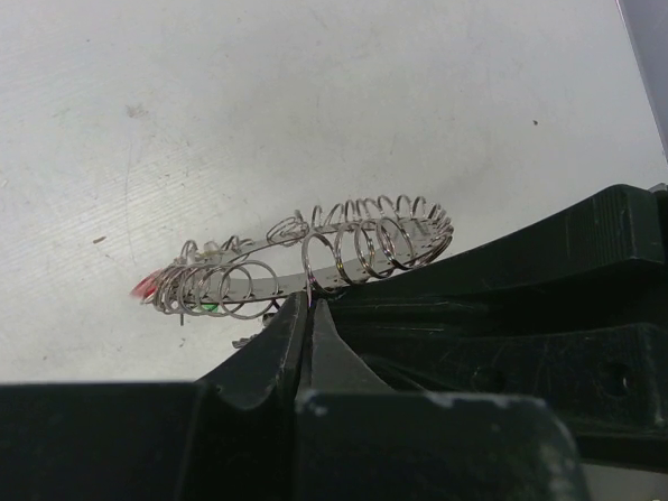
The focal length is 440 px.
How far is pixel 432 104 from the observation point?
1.705ft

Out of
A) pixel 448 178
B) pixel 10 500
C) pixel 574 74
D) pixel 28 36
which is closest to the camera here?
pixel 10 500

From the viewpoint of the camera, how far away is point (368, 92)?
49.5 centimetres

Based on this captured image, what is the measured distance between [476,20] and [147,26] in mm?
373

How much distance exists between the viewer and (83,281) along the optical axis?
42.0cm

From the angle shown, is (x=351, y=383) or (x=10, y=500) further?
(x=351, y=383)

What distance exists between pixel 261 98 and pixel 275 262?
0.173 m

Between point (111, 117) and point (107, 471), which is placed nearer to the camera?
point (107, 471)

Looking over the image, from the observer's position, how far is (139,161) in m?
0.428

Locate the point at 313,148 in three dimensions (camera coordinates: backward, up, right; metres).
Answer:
(-0.480, 0.111, -0.023)

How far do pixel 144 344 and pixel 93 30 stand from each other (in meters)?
0.307

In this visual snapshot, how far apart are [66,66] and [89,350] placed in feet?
0.890

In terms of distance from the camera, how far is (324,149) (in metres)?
0.484

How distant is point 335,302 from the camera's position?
0.573 feet

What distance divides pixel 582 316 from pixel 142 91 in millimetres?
429

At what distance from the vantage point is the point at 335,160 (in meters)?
0.488

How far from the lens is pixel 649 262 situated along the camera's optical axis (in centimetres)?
10.8

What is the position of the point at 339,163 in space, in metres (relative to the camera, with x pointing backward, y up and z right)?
(-0.490, 0.097, 0.005)

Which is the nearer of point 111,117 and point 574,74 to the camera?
point 111,117

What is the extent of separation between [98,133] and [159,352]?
22.4cm

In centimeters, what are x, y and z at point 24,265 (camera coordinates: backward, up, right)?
(-40.3, -1.4, -29.2)

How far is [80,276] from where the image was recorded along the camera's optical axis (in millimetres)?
418

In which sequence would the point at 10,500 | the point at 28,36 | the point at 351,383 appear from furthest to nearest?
the point at 28,36 → the point at 351,383 → the point at 10,500
